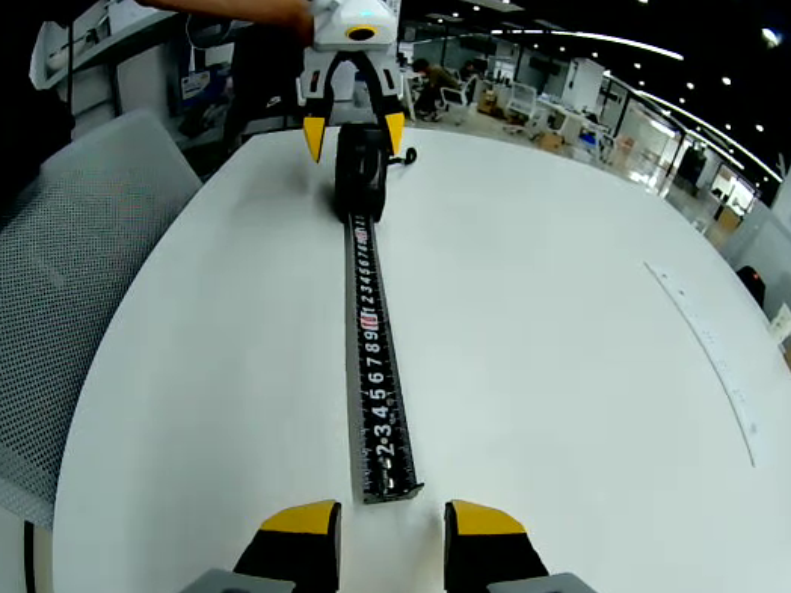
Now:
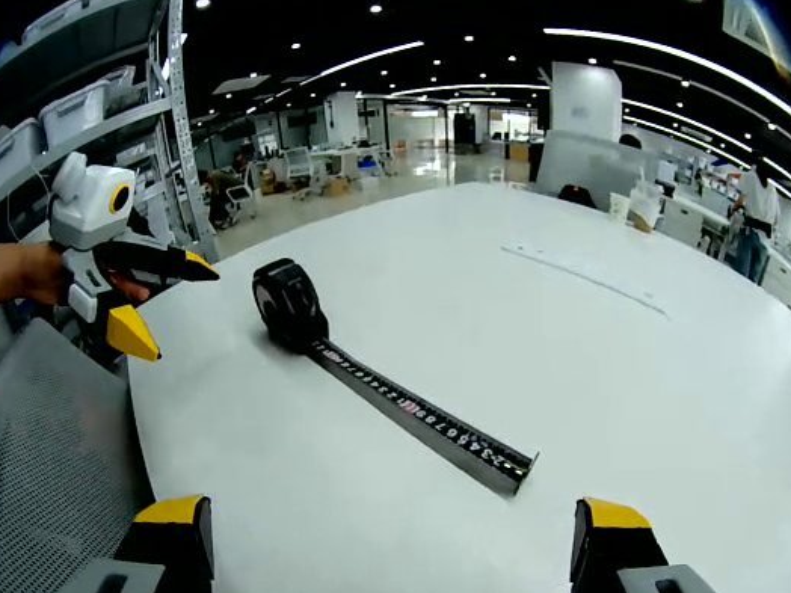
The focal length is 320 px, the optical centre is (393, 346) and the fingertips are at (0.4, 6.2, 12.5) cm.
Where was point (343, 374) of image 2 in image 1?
[351, 255]
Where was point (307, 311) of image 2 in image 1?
[368, 179]
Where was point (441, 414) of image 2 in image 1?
[389, 352]
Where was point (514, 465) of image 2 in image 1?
[393, 472]
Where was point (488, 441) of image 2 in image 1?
[399, 419]
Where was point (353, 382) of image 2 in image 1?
[351, 267]
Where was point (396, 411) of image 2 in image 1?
[354, 316]
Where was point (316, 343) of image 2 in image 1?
[359, 217]
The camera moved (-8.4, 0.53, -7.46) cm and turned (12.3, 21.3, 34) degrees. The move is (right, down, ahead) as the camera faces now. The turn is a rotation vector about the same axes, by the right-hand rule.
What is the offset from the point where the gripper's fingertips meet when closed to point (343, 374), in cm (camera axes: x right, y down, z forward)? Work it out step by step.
In image 1: (351, 255)
Lens distortion: small
Without the rotation = (351, 255) rotated by (-12.3, -21.3, -34) degrees = (196, 396)
Parallax in x = 196 − 343 = -147 px
Pixels from centre = 196 − 393 = -197 px
Depth = (focal length × move right − pixels from centre × move ahead) / parallax = (320 × (-8.4) − (-197) × (-7.46)) / (-147) = (-2688 − 1469.62) / (-147) = -4157.62 / (-147) = 28.3 cm
Right of the camera = (x − centre x) × depth / focal length = (343 − 393) × 28.3 / 320 = -4.4 cm
Down from the camera = (y − centre y) × depth / focal length = (374 − 346) × 28.3 / 320 = 2.5 cm
Offset = (right, down, depth) − fingertips = (-4.4, 2.5, 28.3) − (0.4, 6.2, 12.5) = (-4.8, -3.7, 15.8) cm
Between the fingers? no
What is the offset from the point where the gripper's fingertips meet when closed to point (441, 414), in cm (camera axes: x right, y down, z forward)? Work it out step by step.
In image 1: (389, 352)
Lens distortion: small
Without the rotation = (389, 352) rotated by (-12.3, -21.3, -34) degrees = (295, 460)
Parallax in x = 295 − 441 = -146 px
Pixels from centre = 295 − 393 = -98 px
Depth = (focal length × move right − pixels from centre × move ahead) / parallax = (320 × (-8.4) − (-98) × (-7.46)) / (-146) = (-2688 − 731.08) / (-146) = -3419.08 / (-146) = 23.4 cm
Right of the camera ≈ 3.6 cm
Down from the camera ≈ 5.1 cm
Offset = (right, down, depth) − fingertips = (3.6, 5.1, 23.4) − (0.4, 6.2, 12.5) = (3.2, -1.1, 10.9) cm
Between the fingers? no
